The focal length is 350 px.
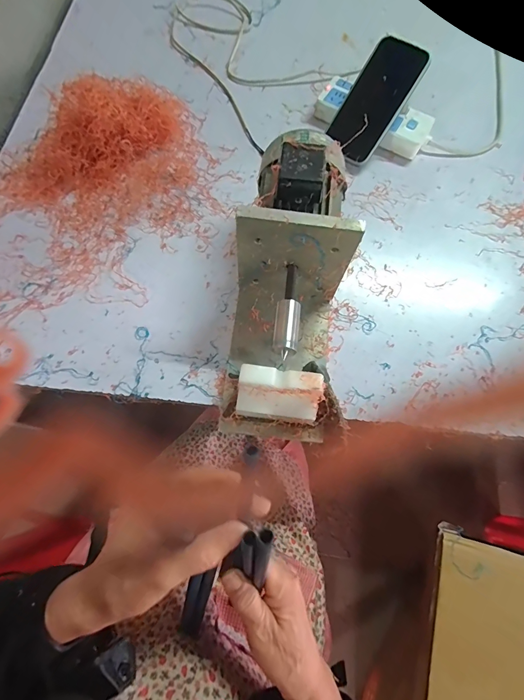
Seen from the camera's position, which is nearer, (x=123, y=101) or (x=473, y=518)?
(x=123, y=101)

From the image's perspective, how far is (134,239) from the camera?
1.488ft

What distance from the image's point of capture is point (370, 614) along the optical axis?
95.0 cm

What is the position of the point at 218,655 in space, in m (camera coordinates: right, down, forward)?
(-0.040, 0.279, 0.321)

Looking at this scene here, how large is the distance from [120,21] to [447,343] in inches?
29.48

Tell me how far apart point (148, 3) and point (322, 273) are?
2.093 feet

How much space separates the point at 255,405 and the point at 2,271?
357mm

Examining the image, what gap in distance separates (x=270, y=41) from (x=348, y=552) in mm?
1205

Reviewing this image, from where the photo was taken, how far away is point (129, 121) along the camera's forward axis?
46.4 centimetres

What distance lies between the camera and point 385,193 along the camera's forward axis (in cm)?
49.8

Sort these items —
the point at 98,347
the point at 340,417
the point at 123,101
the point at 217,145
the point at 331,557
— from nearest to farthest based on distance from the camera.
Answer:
the point at 340,417 < the point at 98,347 < the point at 123,101 < the point at 217,145 < the point at 331,557

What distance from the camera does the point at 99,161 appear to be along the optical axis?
1.526ft

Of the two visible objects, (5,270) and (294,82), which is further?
(294,82)

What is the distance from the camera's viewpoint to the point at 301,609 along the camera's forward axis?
28.3 centimetres

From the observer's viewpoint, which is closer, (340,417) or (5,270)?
(340,417)

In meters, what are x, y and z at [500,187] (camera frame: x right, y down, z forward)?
(0.344, -0.234, 0.506)

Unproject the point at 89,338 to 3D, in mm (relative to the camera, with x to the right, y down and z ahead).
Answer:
(-199, -13, 406)

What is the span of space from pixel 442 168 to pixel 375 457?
0.786 m

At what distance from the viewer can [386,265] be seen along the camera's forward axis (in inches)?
18.08

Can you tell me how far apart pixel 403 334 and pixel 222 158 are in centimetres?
35.6

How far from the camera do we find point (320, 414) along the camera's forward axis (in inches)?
14.43

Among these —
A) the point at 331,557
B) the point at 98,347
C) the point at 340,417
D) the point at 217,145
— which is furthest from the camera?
the point at 331,557

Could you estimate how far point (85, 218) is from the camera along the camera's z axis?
18.10 inches
